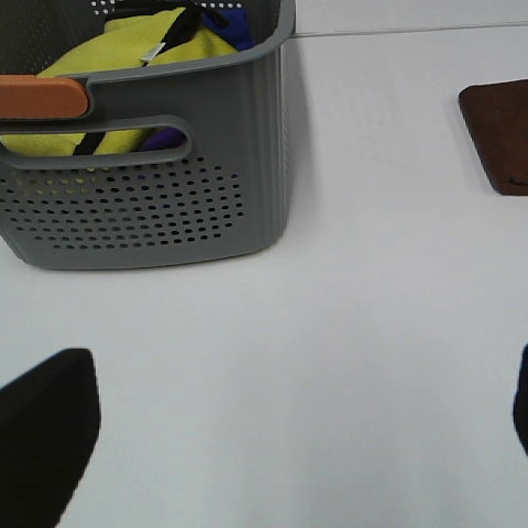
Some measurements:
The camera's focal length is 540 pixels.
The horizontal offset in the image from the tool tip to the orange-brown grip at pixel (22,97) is 14 cm to the left.
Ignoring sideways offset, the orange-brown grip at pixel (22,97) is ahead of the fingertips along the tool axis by 19 cm.
